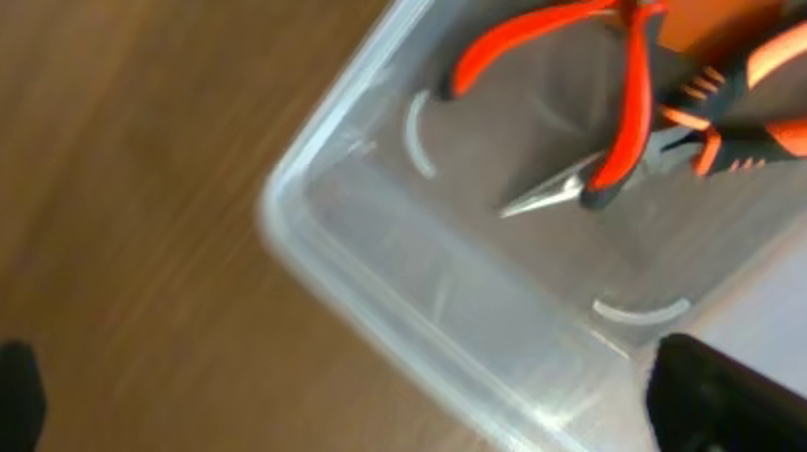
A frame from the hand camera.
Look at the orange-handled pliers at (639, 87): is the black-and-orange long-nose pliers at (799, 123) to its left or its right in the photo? right
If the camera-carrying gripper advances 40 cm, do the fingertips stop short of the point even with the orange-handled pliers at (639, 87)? nope
